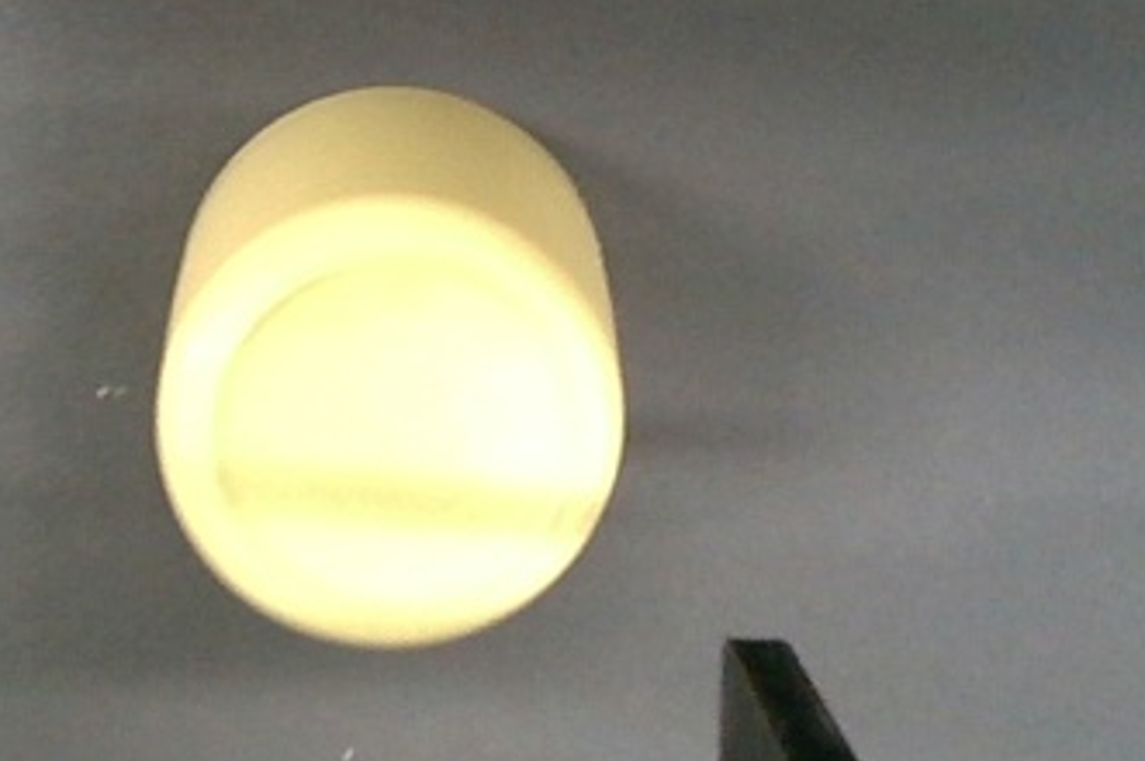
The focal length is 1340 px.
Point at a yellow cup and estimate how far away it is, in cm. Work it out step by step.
Pixel: (392, 402)
Edge pixels: (164, 366), (617, 366)
Apparent size = 617 − 164 = 453 px
Real size ≈ 5.5 cm
Distance = focal length × real size ÷ apparent size = 1340 × 5.5 ÷ 453 = 16.3 cm
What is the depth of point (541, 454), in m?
0.161
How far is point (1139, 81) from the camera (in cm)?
24.3
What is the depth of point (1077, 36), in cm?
24.2
